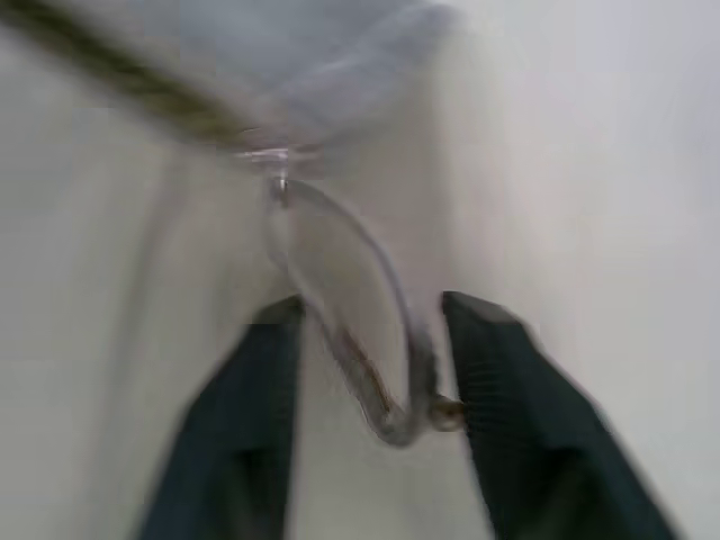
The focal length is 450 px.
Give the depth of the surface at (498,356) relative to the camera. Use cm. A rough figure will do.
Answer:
Somewhere near 7 cm.
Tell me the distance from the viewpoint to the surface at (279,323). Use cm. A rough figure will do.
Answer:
Roughly 8 cm from the viewpoint.
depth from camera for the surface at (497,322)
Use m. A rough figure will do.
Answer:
Depth: 0.08 m.
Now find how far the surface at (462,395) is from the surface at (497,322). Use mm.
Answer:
Roughly 16 mm in a straight line.
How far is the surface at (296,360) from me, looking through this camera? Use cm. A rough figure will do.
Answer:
Approximately 8 cm.
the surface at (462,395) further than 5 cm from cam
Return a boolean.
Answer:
true
